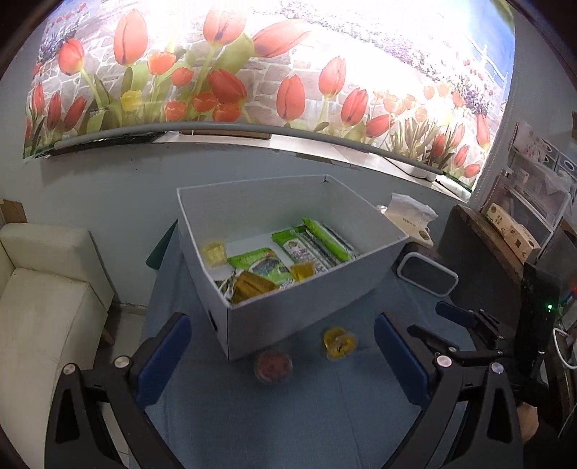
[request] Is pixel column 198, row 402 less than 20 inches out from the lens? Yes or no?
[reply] Yes
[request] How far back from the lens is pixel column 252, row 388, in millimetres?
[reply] 215 millimetres
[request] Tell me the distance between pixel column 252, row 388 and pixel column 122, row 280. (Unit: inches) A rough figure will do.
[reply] 29 inches
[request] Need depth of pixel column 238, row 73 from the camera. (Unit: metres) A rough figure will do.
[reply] 0.31 metres
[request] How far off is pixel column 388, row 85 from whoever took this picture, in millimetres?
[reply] 363 millimetres
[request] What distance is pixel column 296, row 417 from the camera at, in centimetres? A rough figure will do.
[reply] 20 centimetres
